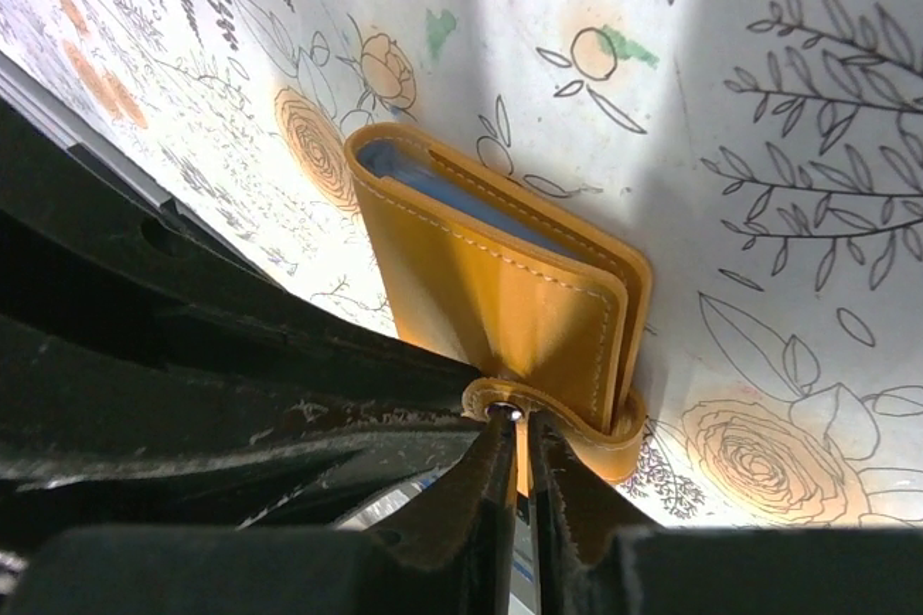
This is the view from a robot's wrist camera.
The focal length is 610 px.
(1) how far is the hand from the card holder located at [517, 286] at the finger tips
Round it.
Solution: 0.04 meters
